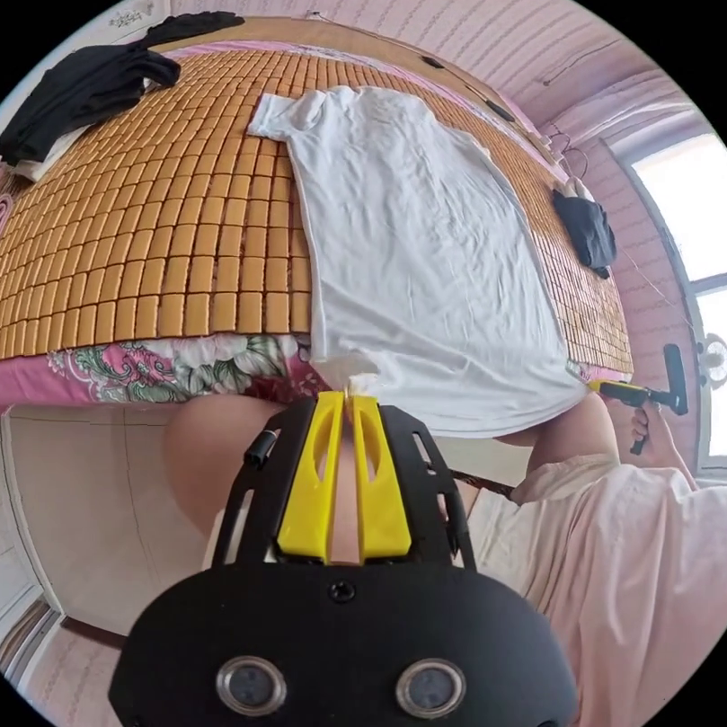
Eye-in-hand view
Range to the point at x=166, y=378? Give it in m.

Approximately 0.204 m.

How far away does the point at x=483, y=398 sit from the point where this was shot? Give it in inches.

Approximately 13.0 in.

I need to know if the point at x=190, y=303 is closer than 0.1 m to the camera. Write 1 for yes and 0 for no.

0

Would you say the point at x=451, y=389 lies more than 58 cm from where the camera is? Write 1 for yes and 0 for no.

0

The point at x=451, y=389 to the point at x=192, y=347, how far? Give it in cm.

Approximately 29.3 cm.

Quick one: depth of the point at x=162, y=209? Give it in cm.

Approximately 20.4 cm.

